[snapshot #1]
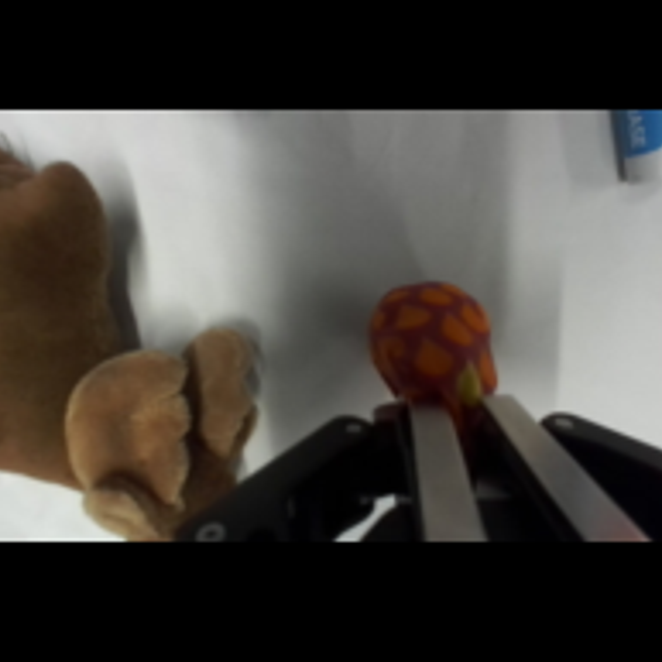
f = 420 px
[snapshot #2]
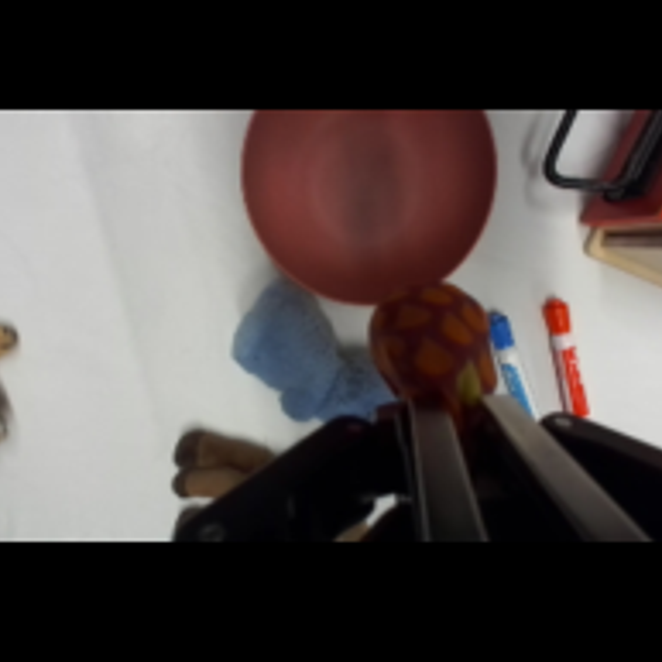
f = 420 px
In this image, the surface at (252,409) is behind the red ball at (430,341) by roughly 0.247 m.
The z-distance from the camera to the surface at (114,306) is 0.358 m.
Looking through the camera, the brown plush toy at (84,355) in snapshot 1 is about 0.153 m away.
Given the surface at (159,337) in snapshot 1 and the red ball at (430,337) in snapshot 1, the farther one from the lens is the surface at (159,337) in snapshot 1.
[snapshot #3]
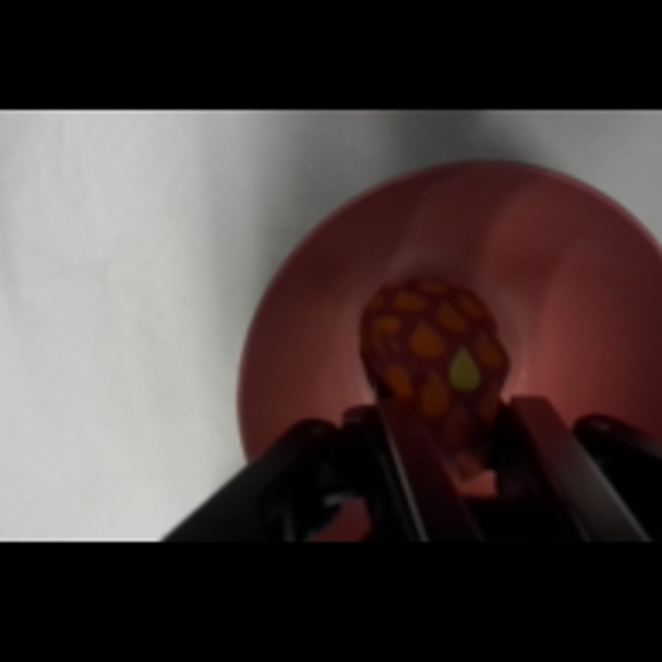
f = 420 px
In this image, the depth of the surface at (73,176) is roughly 0.198 m.
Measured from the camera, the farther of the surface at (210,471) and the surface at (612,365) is the surface at (210,471).
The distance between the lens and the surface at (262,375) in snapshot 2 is 0.303 m.
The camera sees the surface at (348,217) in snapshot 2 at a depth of 0.341 m.
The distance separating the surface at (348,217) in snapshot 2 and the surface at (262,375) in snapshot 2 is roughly 0.146 m.
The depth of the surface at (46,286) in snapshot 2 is 0.355 m.
